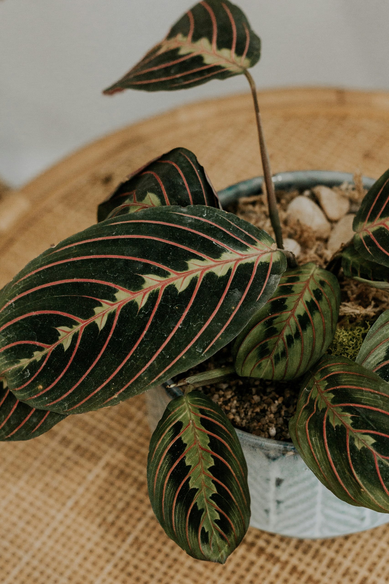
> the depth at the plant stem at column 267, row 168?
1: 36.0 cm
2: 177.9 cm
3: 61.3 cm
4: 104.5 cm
1: 36.0 cm
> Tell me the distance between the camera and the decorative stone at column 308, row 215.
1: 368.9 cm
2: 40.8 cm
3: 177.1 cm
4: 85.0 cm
2: 40.8 cm
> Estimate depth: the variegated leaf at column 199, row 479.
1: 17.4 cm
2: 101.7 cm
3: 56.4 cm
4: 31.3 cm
4: 31.3 cm
